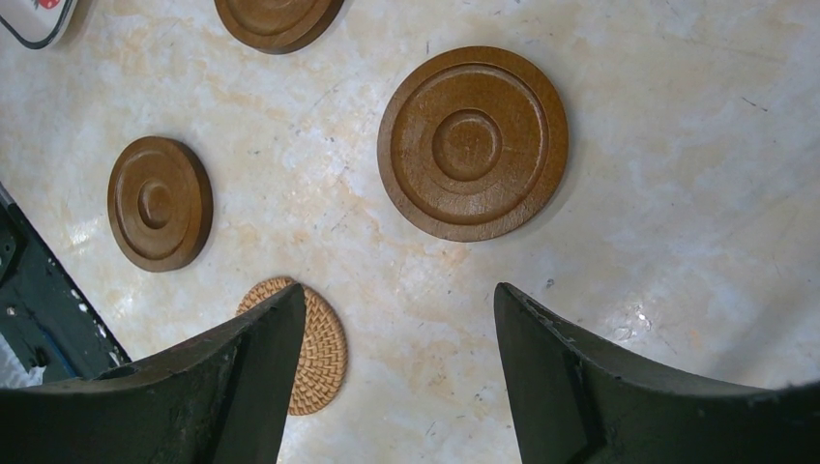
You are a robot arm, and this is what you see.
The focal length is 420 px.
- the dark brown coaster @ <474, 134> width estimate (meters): 0.108
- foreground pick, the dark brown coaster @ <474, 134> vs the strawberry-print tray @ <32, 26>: dark brown coaster
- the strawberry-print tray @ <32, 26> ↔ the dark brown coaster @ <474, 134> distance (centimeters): 42.7
